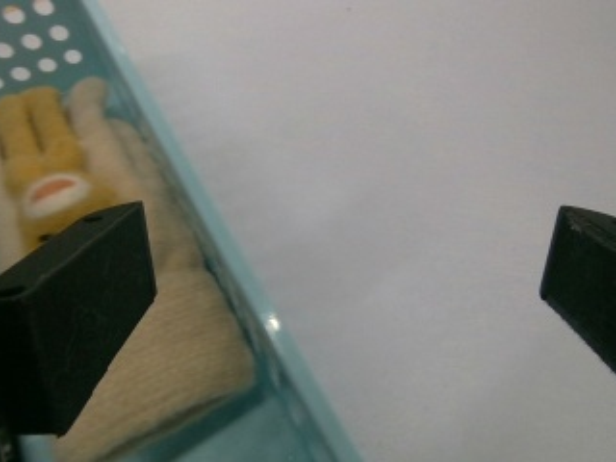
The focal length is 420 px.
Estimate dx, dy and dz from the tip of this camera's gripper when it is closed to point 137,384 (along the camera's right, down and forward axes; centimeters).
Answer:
(-6.8, 5.8, 4.0)

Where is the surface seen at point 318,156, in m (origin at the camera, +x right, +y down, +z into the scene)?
(0.007, -0.044, 0.249)

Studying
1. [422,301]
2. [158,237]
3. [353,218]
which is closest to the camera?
[158,237]

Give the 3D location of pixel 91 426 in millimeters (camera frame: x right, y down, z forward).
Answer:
(-73, 66, 142)

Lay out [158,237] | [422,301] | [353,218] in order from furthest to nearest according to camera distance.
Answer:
[353,218]
[422,301]
[158,237]

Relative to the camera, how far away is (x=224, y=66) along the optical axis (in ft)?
0.930

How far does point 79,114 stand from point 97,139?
28 mm

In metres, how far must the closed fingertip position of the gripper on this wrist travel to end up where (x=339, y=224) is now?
0.122

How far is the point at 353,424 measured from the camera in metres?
0.183

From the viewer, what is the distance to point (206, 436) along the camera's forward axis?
17.6cm

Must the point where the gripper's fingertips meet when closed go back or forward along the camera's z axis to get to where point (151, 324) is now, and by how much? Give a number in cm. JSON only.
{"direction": "forward", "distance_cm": 5.0}

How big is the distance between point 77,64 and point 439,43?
24.2cm

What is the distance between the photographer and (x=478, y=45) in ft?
0.984

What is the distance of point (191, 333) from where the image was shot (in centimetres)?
15.9

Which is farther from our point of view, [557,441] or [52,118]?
[52,118]

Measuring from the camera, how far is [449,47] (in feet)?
0.981

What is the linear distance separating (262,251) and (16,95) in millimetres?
158

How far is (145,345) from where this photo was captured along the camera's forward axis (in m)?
0.153

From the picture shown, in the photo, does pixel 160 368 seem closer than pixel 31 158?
Yes

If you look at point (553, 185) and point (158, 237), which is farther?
point (553, 185)

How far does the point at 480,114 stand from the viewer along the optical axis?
270 mm

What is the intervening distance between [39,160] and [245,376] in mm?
134

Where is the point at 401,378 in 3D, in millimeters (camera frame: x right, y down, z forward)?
(43, 68, 192)

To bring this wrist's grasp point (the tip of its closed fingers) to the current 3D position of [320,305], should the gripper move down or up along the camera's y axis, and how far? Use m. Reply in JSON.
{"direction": "down", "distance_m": 0.041}

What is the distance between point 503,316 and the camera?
0.207m

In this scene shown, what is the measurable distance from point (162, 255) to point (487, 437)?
0.161m

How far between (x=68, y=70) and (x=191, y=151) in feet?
0.293
